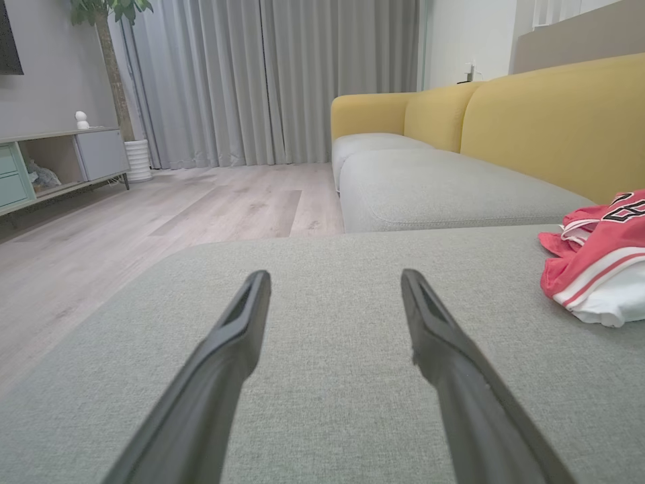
1. distance camera the surface at column 33, row 149
a: 17.55 meters b: 4.49 meters c: 2.27 meters d: 8.88 meters
c
2. distance camera the surface at column 105, row 214
a: 1.35 meters b: 2.16 meters
b
3. distance camera the surface at column 176, row 119
a: 1.91 meters b: 3.71 meters
b
4. distance camera the surface at column 91, row 150
a: 3.65 meters b: 2.39 meters
b
